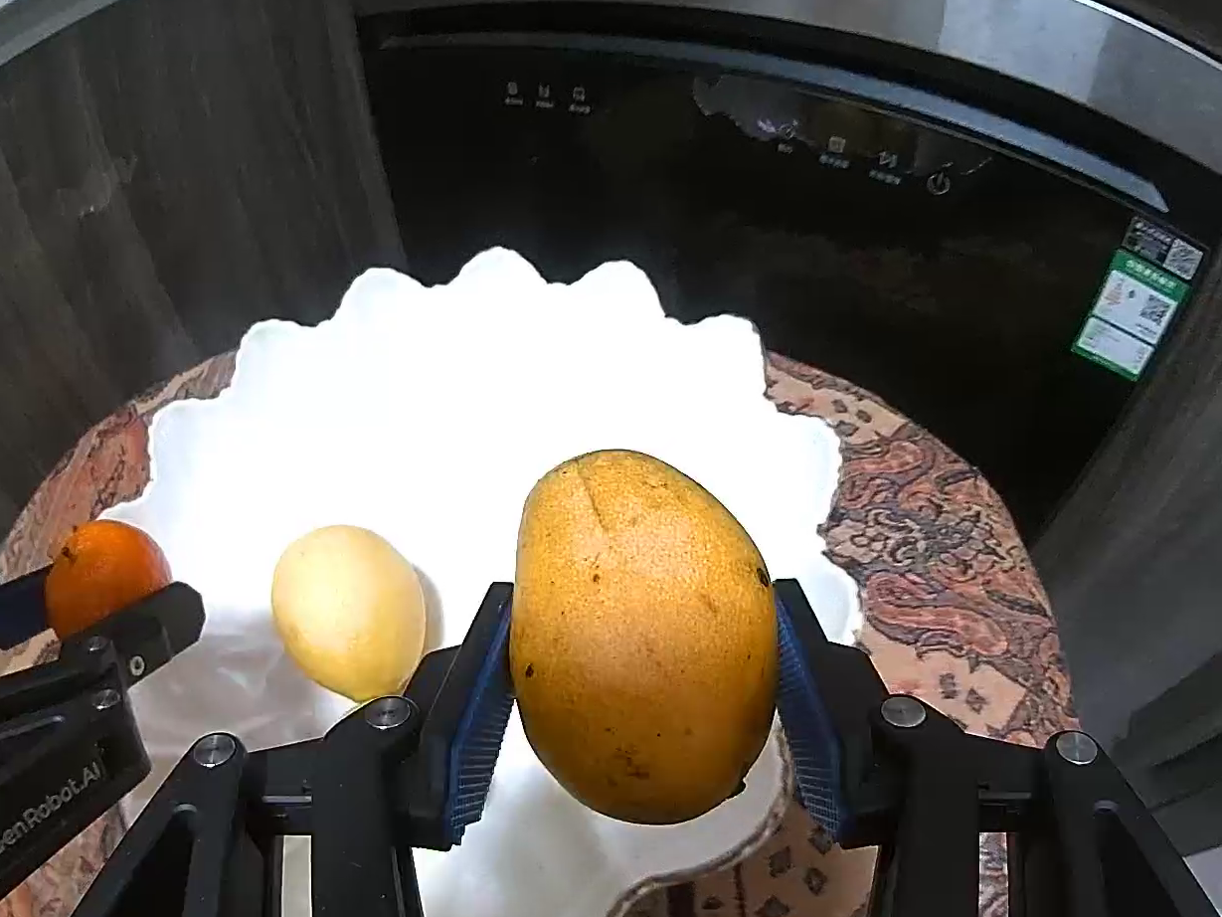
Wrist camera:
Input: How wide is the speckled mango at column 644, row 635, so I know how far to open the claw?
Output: approx. 0.045 metres
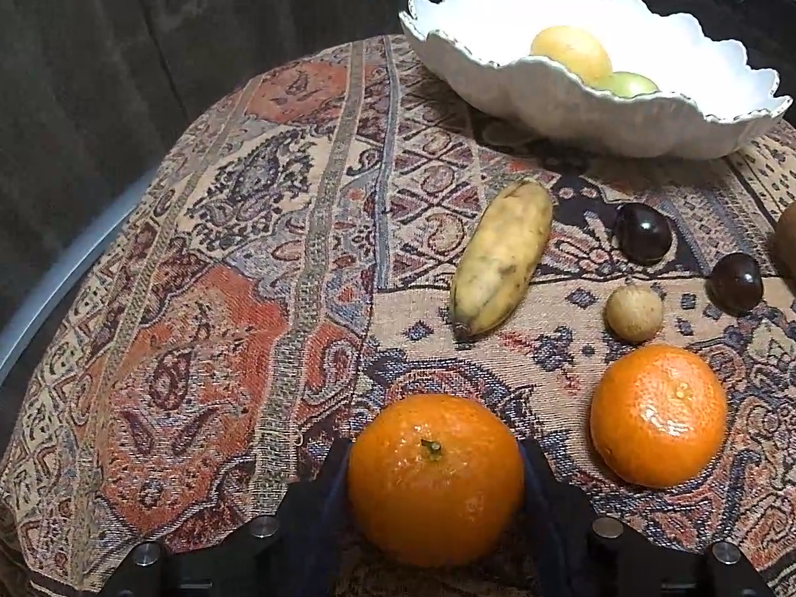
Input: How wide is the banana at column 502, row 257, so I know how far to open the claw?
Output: approx. 0.028 metres
